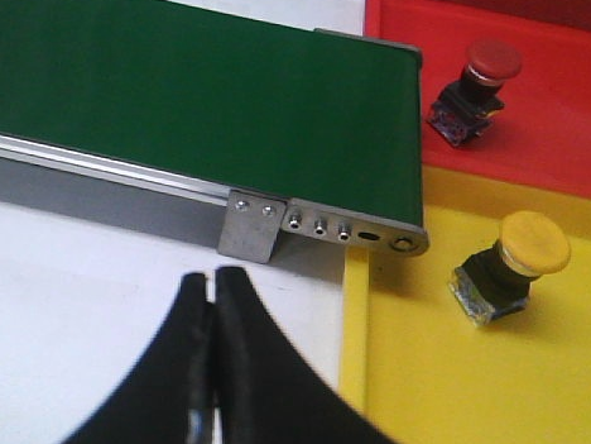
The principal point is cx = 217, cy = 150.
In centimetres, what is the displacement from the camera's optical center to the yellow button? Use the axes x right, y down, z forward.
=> [17.2, 5.0, 33.8]
